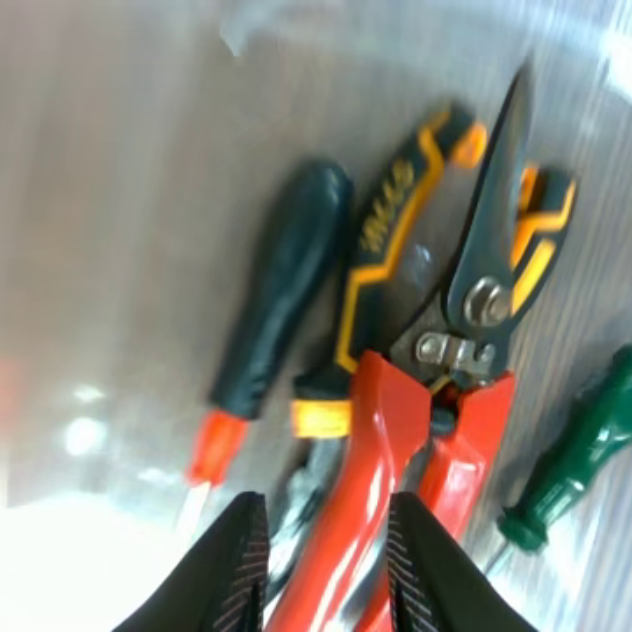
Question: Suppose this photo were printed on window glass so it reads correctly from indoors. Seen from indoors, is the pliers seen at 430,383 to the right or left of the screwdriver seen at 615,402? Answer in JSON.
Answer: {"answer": "left"}

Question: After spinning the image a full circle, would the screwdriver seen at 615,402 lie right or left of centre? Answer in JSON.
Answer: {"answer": "right"}

